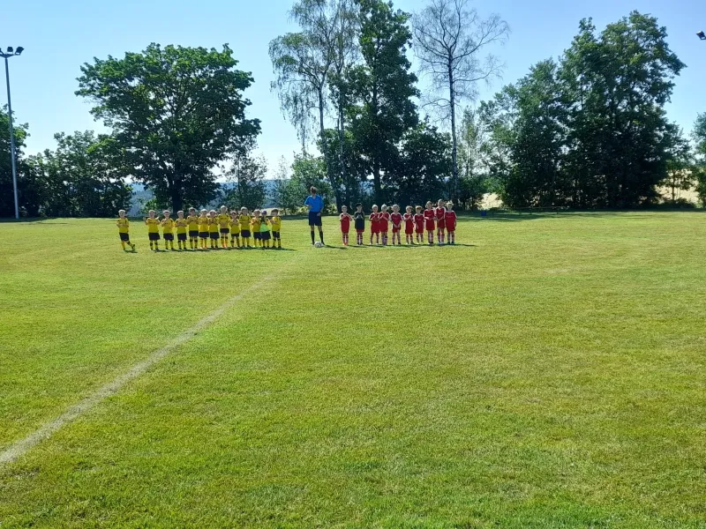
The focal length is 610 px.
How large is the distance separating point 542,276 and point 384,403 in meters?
7.89

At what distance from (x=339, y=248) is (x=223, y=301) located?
9284 millimetres

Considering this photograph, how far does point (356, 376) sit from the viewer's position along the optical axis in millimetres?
5895

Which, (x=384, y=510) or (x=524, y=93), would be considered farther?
(x=524, y=93)

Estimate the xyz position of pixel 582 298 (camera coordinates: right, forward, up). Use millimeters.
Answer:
(3671, 9742, -545)

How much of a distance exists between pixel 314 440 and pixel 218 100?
1823 inches

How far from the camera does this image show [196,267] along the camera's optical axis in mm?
14945

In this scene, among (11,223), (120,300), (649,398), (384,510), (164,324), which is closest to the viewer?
(384,510)

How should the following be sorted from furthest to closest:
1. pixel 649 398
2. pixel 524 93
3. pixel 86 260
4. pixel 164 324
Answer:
1. pixel 524 93
2. pixel 86 260
3. pixel 164 324
4. pixel 649 398

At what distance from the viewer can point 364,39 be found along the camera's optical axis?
45.3m

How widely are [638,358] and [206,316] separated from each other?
5.81 meters

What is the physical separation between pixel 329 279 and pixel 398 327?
15.2ft

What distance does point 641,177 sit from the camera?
1855 inches

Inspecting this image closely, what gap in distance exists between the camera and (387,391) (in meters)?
5.48

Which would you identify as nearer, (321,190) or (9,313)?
(9,313)

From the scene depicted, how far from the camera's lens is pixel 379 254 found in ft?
56.2

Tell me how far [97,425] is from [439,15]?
148 ft

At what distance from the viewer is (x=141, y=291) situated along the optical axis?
37.4 feet

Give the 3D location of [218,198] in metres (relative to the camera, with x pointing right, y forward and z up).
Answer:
(-11.76, 53.12, 5.75)

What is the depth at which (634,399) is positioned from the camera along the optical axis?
16.9 feet

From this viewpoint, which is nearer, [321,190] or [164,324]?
[164,324]

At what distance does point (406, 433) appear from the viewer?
459 cm

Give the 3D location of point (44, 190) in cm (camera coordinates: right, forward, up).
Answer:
(-2691, 5303, 643)
